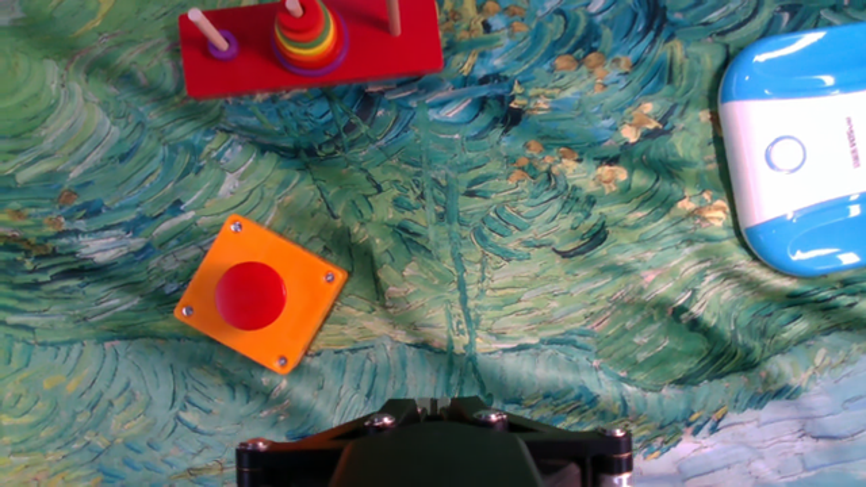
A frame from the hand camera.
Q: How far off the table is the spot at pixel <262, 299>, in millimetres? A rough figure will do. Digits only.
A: 83
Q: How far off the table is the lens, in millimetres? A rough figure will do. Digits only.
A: 439
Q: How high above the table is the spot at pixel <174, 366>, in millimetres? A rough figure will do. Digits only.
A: 0
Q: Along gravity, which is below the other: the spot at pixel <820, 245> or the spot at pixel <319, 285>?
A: spot at pixel <820, 245>
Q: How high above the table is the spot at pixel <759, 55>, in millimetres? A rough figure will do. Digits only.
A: 18
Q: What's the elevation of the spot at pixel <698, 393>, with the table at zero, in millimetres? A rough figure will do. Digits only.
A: 0
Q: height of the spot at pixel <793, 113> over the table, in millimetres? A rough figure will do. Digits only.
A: 27
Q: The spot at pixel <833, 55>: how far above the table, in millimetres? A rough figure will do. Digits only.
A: 24
